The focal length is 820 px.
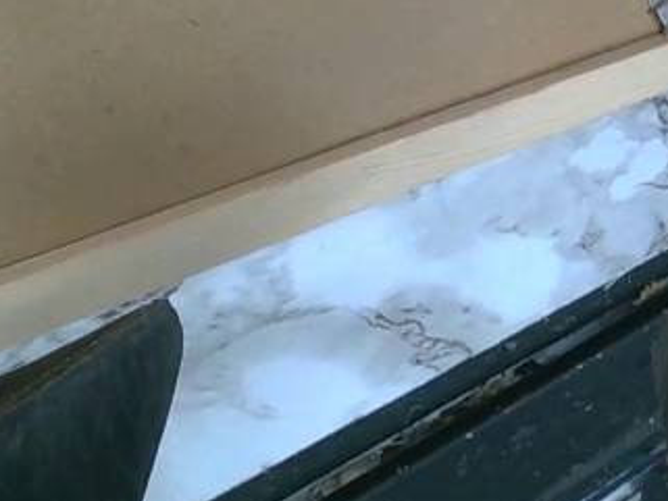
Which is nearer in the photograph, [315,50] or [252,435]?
[315,50]

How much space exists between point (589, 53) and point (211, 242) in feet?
0.397

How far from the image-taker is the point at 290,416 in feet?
0.808

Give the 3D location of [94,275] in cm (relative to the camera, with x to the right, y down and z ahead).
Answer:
(-5.6, 0.6, 20.5)

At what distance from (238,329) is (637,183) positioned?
5.56 inches

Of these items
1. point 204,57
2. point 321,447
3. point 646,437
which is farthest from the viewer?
point 646,437

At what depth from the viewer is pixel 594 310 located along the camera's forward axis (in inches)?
11.05

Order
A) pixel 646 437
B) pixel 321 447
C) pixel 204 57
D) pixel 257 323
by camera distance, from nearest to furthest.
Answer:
pixel 204 57 < pixel 257 323 < pixel 321 447 < pixel 646 437

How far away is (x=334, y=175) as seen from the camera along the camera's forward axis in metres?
0.213

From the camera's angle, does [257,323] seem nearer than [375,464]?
Yes

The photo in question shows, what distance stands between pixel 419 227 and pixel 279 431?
0.239 feet

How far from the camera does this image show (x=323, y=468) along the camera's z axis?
0.261 meters

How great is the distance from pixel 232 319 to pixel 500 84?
0.324 feet

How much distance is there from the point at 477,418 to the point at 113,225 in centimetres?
14.2

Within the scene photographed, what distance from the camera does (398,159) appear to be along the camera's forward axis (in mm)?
218

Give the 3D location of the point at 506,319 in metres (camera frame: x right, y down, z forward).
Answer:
(0.057, 0.023, 0.265)

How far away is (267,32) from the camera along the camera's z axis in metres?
0.198

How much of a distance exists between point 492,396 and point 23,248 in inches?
6.21

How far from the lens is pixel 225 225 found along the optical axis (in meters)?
0.208

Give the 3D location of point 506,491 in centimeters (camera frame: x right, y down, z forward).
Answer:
(6.2, 8.7, 29.0)

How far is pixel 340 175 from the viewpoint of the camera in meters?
0.214

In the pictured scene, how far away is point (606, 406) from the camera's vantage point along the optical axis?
296 millimetres

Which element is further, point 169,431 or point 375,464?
point 375,464
